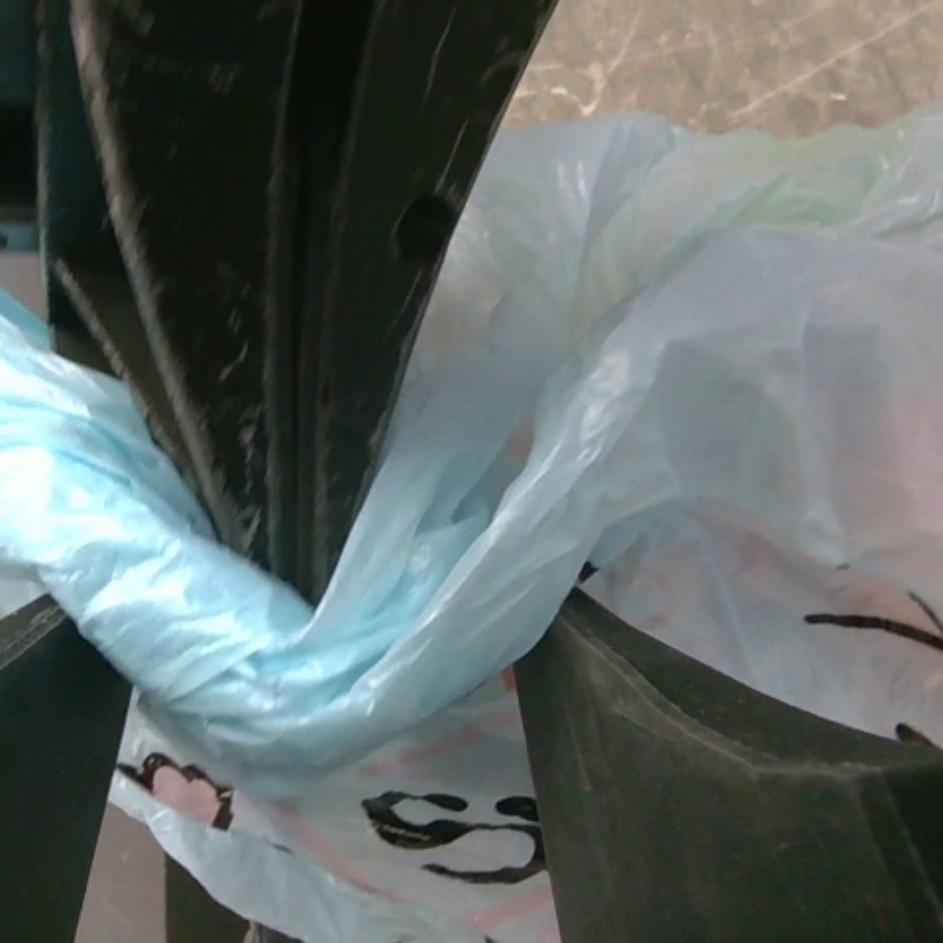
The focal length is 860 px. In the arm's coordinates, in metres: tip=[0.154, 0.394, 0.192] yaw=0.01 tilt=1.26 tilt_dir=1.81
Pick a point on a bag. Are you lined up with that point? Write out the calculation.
Bag: at (293, 649)
Going straight down, the gripper lands at: (322, 574)
Error right in the image ≈ 0.021 m (measured parallel to the ground, though from here the point appears left of the landing spot)
Error up in the image ≈ -0.017 m
Image right, in the arm's axes = (cos(yaw), sin(yaw)) = (cos(0.01), sin(0.01)) = (1.000, 0.010)
Image up, in the arm's axes = (-sin(yaw), cos(yaw)) = (-0.010, 1.000)
Move = error right * image right + error up * image up = 0.021 * (1.000, 0.010) + (-0.017) * (-0.010, 1.000) = (0.021, -0.017) m
Target = tip + move = (0.154, 0.394) + (0.021, -0.017) = (0.175, 0.377) m
Length of the move = sqrt(0.021^2 + (-0.017)^2) = 0.027 m
Lined up (within 0.02 m)? 0.027 >= 0.02, so no
